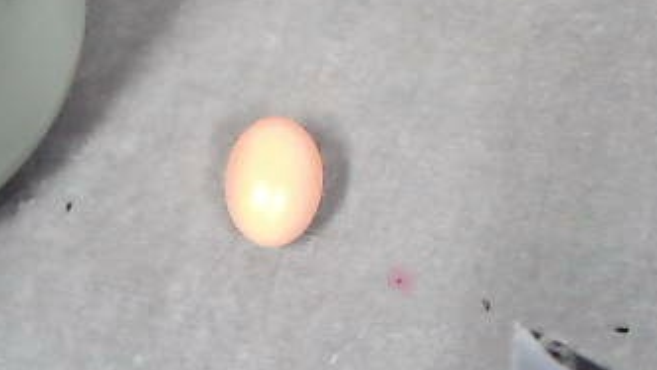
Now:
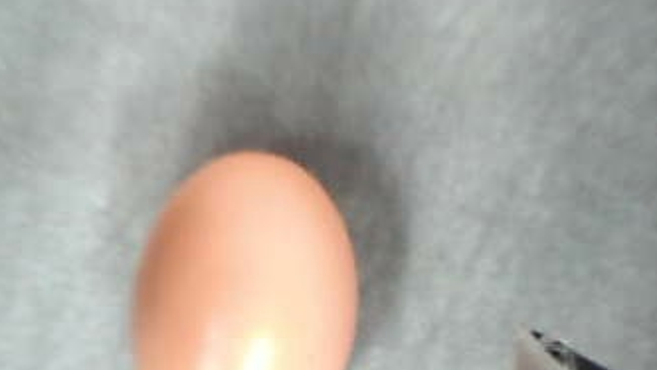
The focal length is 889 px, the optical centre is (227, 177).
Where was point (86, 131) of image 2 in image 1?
[197, 135]
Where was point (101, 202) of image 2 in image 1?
[205, 165]
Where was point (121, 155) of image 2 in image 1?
[214, 144]
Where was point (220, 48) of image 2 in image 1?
[258, 97]
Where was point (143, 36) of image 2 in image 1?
[222, 94]
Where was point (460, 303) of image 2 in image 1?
[374, 193]
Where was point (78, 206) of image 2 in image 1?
[194, 167]
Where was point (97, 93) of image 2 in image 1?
[202, 119]
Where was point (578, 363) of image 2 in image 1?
on the gripper
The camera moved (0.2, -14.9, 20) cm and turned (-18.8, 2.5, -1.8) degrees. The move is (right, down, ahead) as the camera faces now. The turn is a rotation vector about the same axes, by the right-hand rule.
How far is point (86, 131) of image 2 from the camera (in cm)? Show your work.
Match in image 1: (197, 135)
Lens distortion: small
Without the rotation = (197, 135) rotated by (18.8, -2.5, 1.8) degrees = (160, -175)
Shift in y = -175 − 131 = -306 px
Pixels from centre = -175 − 177 = -352 px
Depth = (focal length × move down − pixels from centre × move ahead) ÷ shift = (889 × (-14.9) − (-352) × 20) ÷ (-306) = (-13246.1 − (-7040)) ÷ (-306) = -6206.1 ÷ (-306) = 20.3 cm
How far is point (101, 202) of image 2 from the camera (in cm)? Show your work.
Match in image 1: (205, 165)
Lens distortion: small
Without the rotation = (205, 165) rotated by (18.8, -2.5, 1.8) degrees = (168, -141)
Shift in y = -141 − 202 = -343 px
Pixels from centre = -141 − 177 = -318 px
Depth = (focal length × move down − pixels from centre × move ahead) ÷ shift = (889 × (-14.9) − (-318) × 20) ÷ (-343) = (-13246.1 − (-6360)) ÷ (-343) = -6886.1 ÷ (-343) = 20.1 cm
